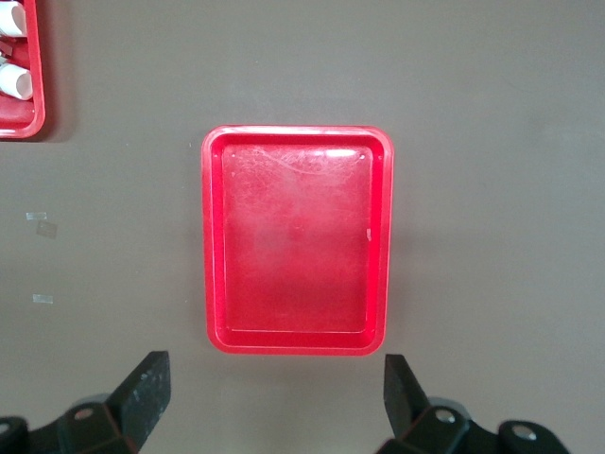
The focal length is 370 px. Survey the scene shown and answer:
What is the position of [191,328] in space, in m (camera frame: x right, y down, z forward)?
(-0.179, 0.158, 0.574)

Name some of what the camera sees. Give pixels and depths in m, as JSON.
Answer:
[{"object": "red tray", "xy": [297, 255], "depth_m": 0.552}]

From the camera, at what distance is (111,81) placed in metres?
0.521

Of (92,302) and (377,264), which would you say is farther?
(92,302)

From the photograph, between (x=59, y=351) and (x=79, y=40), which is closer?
(x=79, y=40)

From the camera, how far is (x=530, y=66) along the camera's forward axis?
50.5cm

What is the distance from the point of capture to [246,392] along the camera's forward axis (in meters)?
0.588

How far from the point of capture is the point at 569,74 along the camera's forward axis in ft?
1.657

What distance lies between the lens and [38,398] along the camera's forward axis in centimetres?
59.8

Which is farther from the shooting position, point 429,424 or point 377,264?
point 377,264

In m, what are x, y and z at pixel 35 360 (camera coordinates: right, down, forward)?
(-0.438, 0.215, 0.588)

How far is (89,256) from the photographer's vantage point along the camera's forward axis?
561mm

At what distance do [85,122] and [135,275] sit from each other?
238mm

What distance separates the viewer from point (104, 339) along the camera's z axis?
580mm

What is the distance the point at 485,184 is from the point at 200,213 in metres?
0.421

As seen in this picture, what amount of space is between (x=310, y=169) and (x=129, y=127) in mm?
272

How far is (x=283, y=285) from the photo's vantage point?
55.8 centimetres

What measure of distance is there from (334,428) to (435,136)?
485mm
